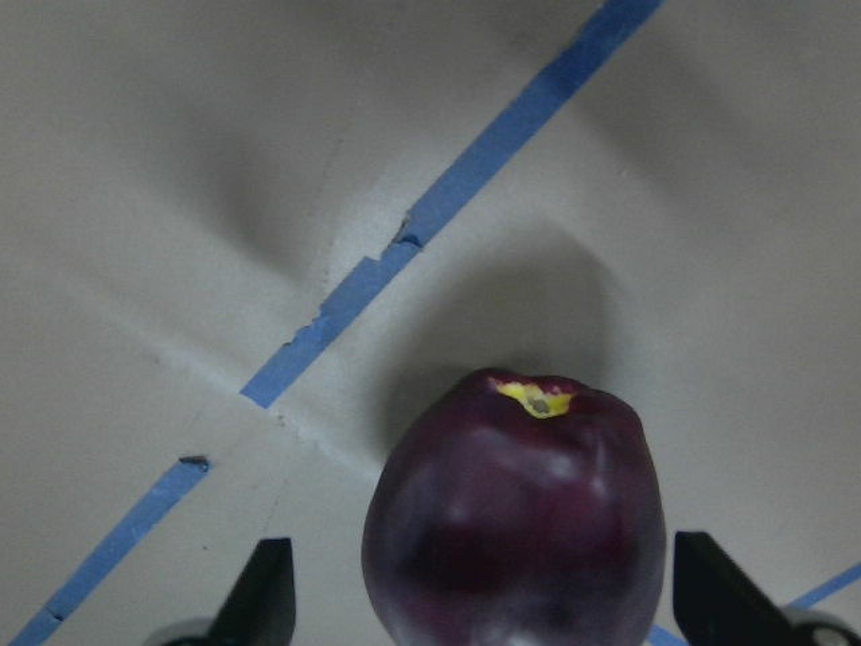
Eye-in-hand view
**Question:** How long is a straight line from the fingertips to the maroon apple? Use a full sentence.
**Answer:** The maroon apple lies roughly 0.9 inches from the fingertips.

